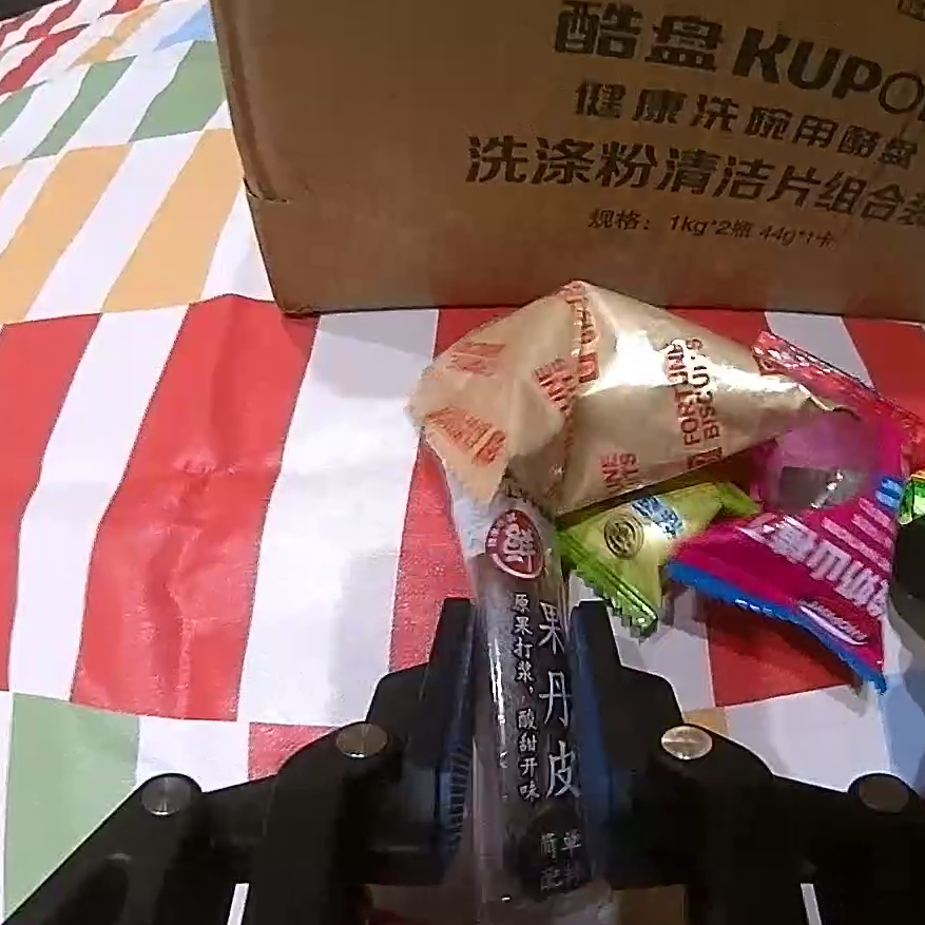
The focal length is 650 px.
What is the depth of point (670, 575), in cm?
12.5
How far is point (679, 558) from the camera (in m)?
0.12
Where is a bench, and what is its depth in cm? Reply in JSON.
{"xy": [4, 499], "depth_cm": 13.3}
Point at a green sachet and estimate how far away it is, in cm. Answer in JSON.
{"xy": [627, 546], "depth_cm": 12.7}
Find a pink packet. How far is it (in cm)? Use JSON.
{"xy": [795, 573], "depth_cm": 11.8}
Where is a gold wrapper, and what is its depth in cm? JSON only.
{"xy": [616, 404], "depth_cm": 11.0}
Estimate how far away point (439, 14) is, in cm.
10.0
